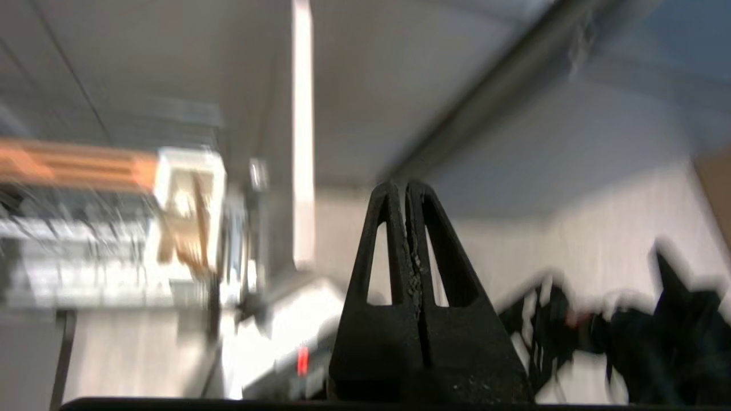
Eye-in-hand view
1. Could you estimate how far the surface at (x=352, y=237) is from the camera?
A. 44 inches
B. 31 inches
C. 62 inches
A
2. Depth comparison between the surface at (x=318, y=133) and the surface at (x=175, y=221): which is farther?
A. the surface at (x=318, y=133)
B. the surface at (x=175, y=221)
A
3. Check which of the surface at (x=300, y=214) and the surface at (x=168, y=198) is farther from the camera.
A. the surface at (x=300, y=214)
B. the surface at (x=168, y=198)
B
4. Compute the norm of the vector from the surface at (x=175, y=221) to the surface at (x=12, y=327).
A. 8 inches
B. 22 inches
C. 13 inches
D. 5 inches
C
